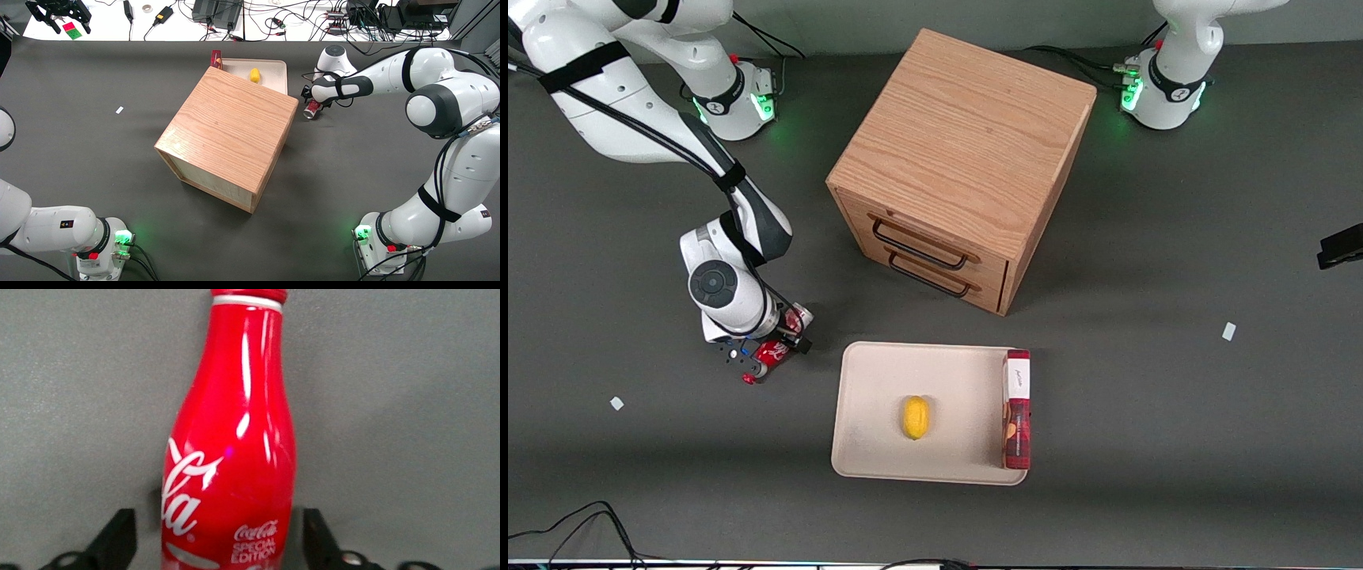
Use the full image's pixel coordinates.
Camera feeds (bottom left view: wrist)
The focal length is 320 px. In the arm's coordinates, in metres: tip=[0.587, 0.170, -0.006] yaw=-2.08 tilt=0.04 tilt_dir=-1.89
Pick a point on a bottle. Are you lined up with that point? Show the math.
Bottle: pixel (232, 458)
Going straight down, the gripper lands at: (215, 517)
Error right in the image ≈ 0.007 m
Error up in the image ≈ 0.042 m
Image right, in the arm's axes = (cos(yaw), sin(yaw)) = (cos(-2.08), sin(-2.08)) = (-0.487, -0.873)
Image up, in the arm's axes = (-sin(yaw), cos(yaw)) = (0.873, -0.487)
Move = error right * image right + error up * image up = 0.007 * (-0.487, -0.873) + 0.042 * (0.873, -0.487) = (0.033, -0.027) m
Target = tip + move = (0.587, 0.170) + (0.033, -0.027) = (0.620, 0.143) m
Length of the move = sqrt(0.033^2 + (-0.027)^2) = 0.043 m
Lined up (within 0.02 m)? 0.043 >= 0.02, so no
